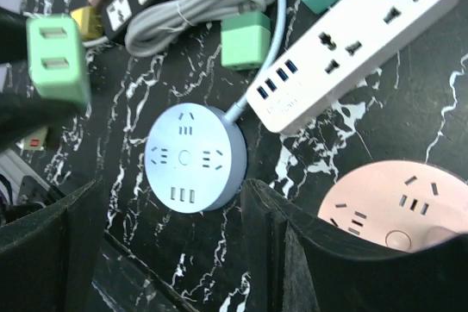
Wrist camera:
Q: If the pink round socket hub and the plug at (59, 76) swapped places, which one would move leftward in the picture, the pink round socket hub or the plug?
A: The pink round socket hub.
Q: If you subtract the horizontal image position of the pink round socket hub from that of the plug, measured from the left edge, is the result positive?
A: No.
